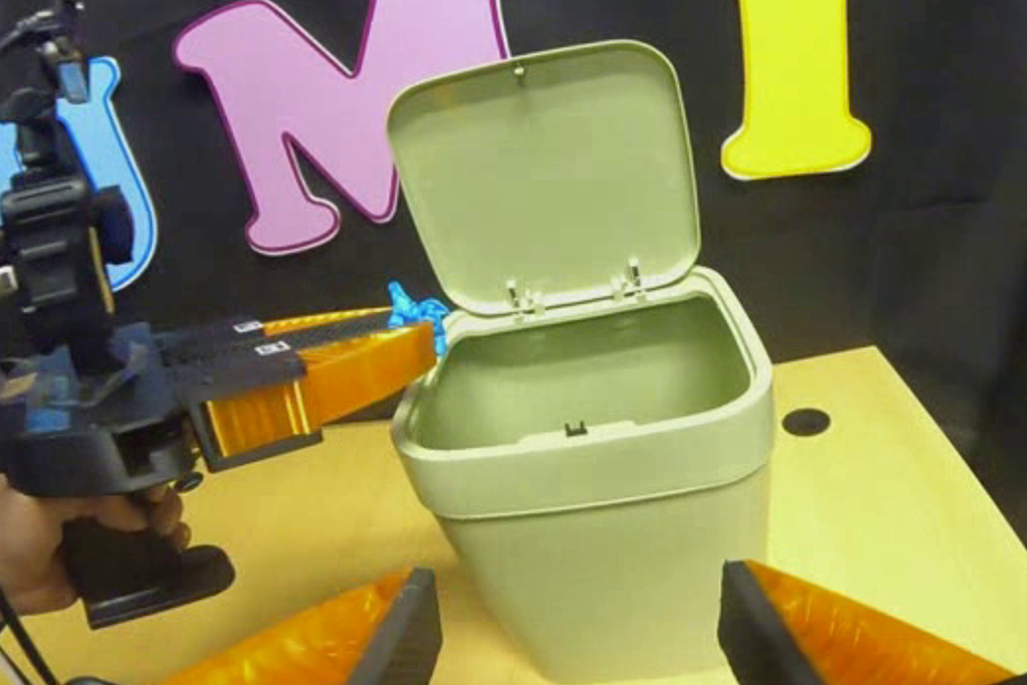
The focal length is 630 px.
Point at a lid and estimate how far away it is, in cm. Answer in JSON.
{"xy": [538, 139], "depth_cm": 37.7}
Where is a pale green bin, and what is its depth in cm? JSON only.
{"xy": [601, 500], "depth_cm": 27.8}
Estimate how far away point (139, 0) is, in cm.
45.7
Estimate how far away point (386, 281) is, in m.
0.645
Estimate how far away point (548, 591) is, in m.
0.324
